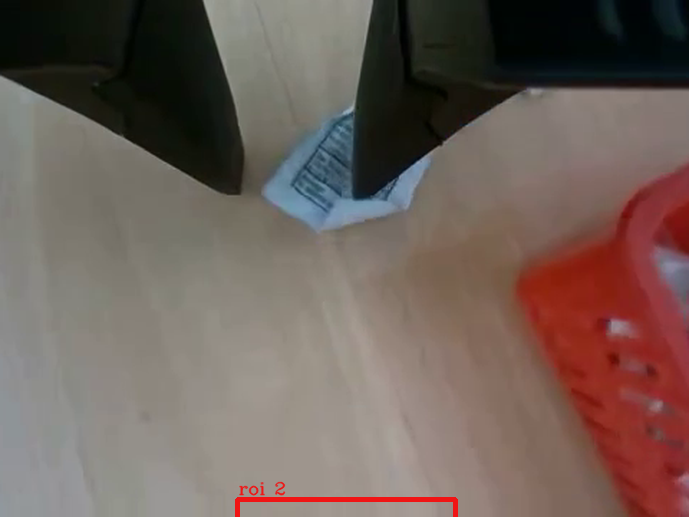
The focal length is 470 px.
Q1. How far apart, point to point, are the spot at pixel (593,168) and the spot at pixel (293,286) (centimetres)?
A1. 8.3cm

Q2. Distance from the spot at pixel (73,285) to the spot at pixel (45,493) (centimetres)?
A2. 4.4cm

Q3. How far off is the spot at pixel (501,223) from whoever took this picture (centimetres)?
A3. 11.5cm

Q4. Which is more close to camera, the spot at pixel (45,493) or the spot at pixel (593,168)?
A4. the spot at pixel (45,493)

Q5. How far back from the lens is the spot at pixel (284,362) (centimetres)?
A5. 10.5cm

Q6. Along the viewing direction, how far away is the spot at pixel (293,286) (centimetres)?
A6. 10.6cm

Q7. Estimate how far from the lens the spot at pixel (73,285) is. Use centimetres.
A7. 9.8cm

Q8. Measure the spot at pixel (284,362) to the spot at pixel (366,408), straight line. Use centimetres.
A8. 2.2cm

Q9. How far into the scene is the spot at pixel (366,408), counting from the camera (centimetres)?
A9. 10.8cm

